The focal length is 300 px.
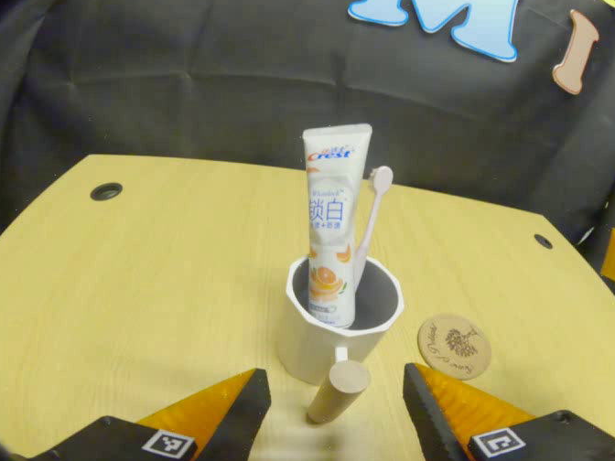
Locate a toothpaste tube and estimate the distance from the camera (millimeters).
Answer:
(333, 213), 158 millimeters

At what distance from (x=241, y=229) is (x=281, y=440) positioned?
0.297m

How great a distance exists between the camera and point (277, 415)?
7.62 inches

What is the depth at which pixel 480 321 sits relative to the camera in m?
0.307

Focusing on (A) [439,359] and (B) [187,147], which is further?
(B) [187,147]

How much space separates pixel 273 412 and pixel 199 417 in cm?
14.3

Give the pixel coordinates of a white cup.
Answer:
(339, 325)

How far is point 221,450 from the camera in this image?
0.214 feet

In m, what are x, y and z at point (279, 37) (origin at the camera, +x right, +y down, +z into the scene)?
(-0.061, -0.406, 0.429)

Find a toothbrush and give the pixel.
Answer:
(374,213)

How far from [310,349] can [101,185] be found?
19.39 inches

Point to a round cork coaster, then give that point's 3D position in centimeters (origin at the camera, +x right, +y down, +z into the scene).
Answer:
(454, 347), at (16.1, 14.7, 27.1)

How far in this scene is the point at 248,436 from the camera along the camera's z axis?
0.305 ft

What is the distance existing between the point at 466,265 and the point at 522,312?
0.124m

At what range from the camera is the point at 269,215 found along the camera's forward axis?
43.0 centimetres

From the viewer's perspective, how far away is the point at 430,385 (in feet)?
0.342

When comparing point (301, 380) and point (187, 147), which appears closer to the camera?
point (301, 380)

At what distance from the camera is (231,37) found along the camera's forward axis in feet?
1.399

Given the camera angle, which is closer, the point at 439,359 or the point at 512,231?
the point at 439,359

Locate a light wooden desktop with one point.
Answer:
[129, 305]

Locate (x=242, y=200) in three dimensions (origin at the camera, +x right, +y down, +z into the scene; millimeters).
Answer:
(-104, -54, 456)

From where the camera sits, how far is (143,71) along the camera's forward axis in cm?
45.7
